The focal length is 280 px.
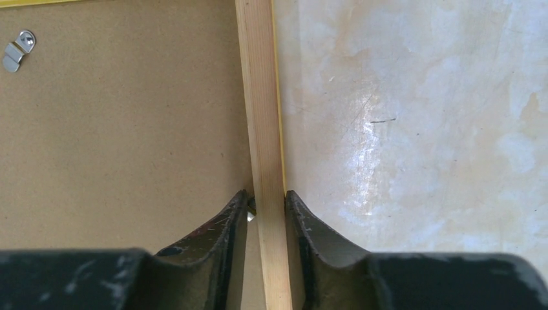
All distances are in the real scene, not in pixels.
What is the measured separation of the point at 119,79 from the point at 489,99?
18.6cm

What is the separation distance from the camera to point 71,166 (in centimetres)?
15.4

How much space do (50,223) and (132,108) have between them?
0.302ft

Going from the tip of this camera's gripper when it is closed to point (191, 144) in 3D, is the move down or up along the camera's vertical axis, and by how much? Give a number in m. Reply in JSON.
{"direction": "up", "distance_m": 0.027}

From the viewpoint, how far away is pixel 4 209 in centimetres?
16.4

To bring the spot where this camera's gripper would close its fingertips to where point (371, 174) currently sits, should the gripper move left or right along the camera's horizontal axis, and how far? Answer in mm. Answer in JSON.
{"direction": "right", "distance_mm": 58}

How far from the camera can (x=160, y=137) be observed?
0.147 m

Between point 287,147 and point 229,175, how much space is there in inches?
1.40

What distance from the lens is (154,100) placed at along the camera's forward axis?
14.1 centimetres

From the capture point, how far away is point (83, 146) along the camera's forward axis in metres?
0.150

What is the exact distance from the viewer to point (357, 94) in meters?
0.141

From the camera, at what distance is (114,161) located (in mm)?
152

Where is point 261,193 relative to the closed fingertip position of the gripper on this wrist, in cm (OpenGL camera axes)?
(-0.3, 0.1, -0.2)

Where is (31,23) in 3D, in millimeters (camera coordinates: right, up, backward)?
(-117, 64, -133)

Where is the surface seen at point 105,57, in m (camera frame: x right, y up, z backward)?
(-0.083, 0.049, -0.136)

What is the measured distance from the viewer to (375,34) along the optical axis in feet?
0.433

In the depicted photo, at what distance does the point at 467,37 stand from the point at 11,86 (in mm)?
228

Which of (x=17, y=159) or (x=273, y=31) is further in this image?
(x=17, y=159)

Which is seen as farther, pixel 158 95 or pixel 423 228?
pixel 423 228

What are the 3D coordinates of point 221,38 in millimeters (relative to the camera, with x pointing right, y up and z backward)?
(-25, 56, -132)

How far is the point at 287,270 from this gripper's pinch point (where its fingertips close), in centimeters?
5.1

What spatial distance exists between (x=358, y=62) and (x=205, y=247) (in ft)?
0.363

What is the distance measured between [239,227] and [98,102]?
103 millimetres

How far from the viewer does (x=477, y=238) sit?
16.3cm

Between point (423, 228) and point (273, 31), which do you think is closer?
point (273, 31)
